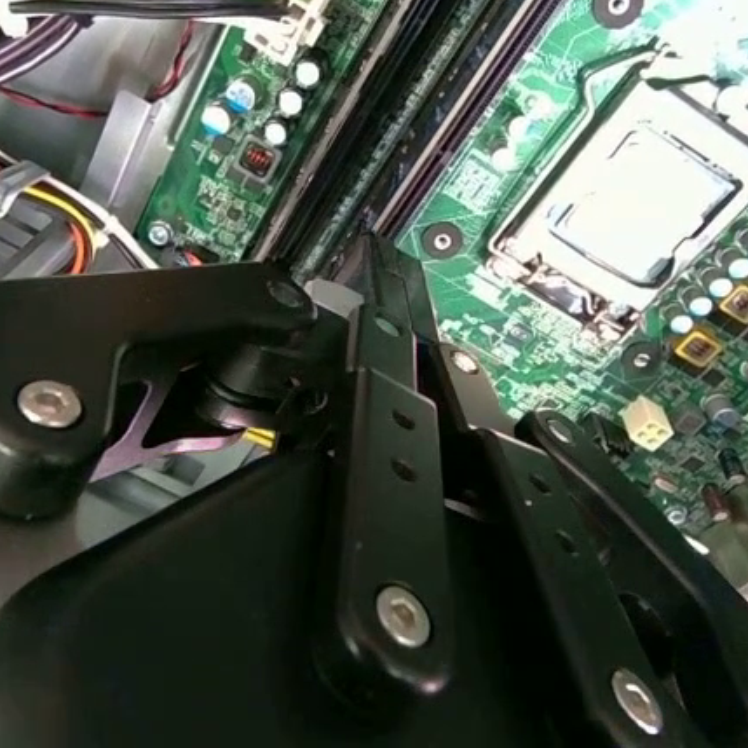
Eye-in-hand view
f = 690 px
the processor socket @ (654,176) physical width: 6.5 cm
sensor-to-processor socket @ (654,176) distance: 18.1 cm
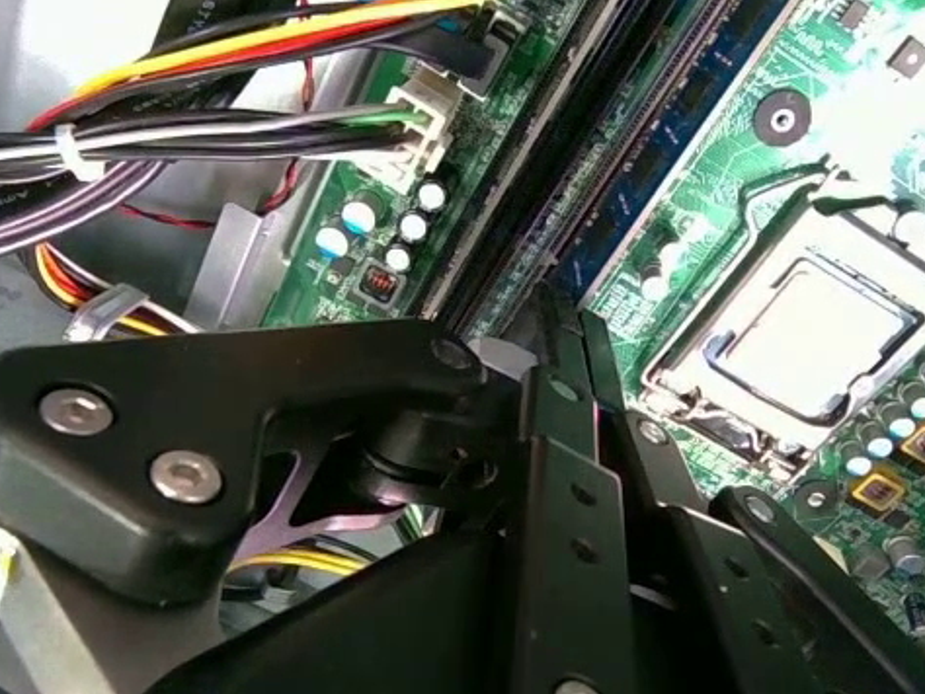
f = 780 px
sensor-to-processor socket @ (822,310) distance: 18.0 cm
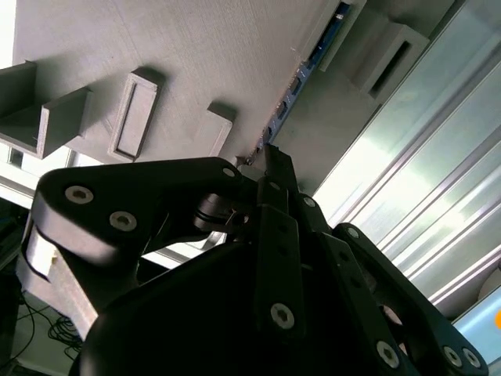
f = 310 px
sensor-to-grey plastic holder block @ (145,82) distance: 17.2 cm
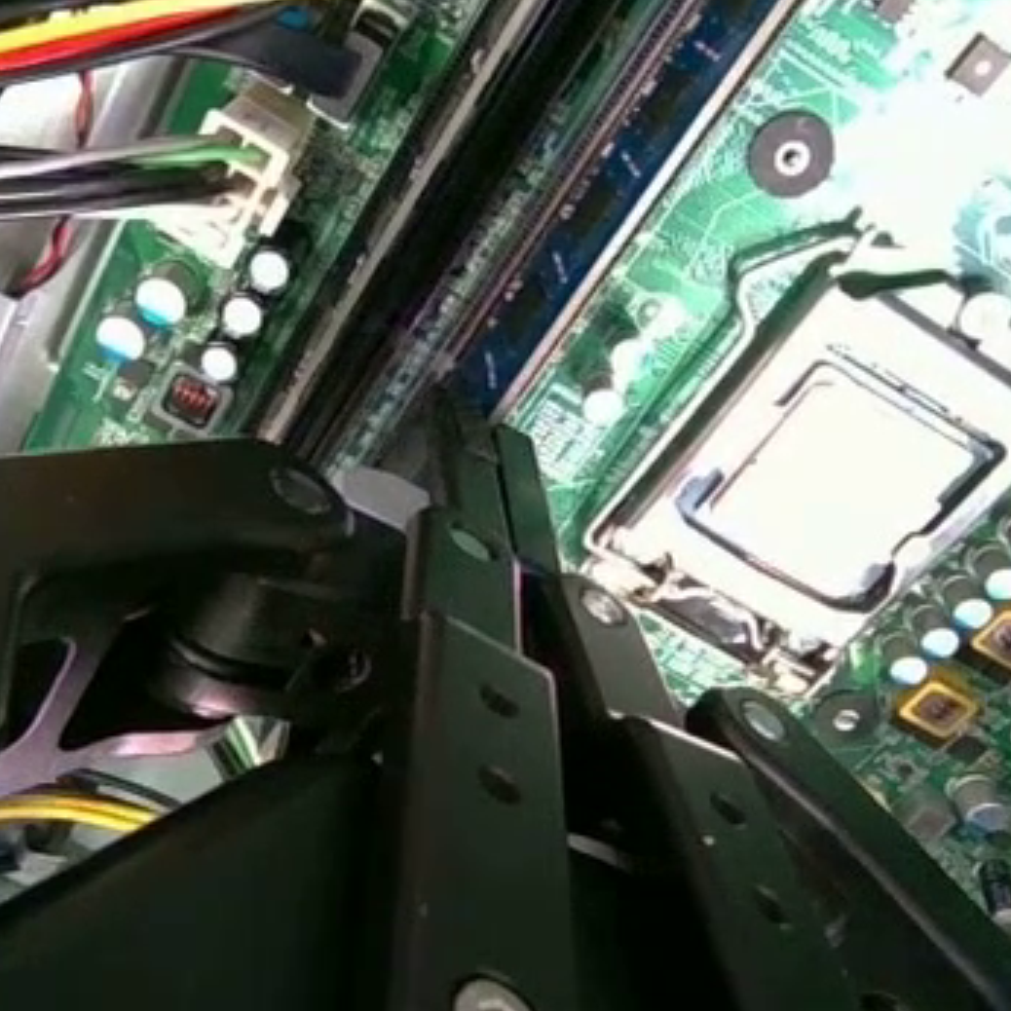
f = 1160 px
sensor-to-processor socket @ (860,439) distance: 18.1 cm
